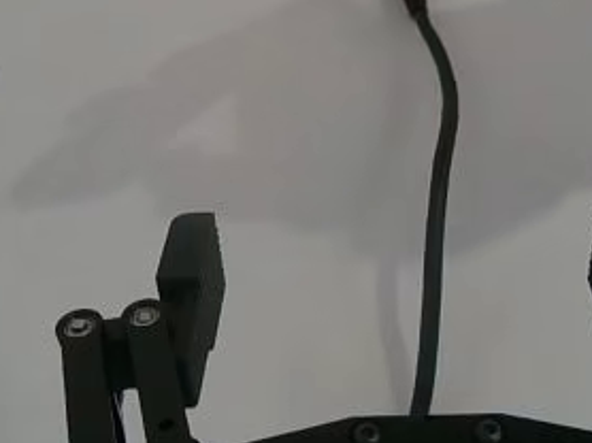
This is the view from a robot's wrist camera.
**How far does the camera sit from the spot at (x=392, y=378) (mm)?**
The depth is 228 mm.

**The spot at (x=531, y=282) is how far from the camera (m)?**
The depth is 0.229 m.

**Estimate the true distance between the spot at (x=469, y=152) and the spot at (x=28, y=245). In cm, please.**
Roughly 15.0 cm.

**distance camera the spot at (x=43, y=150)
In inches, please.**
That's 12.3 in.

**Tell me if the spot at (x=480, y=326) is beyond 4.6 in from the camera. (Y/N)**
Y

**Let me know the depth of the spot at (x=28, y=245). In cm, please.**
It's 29.2 cm away.

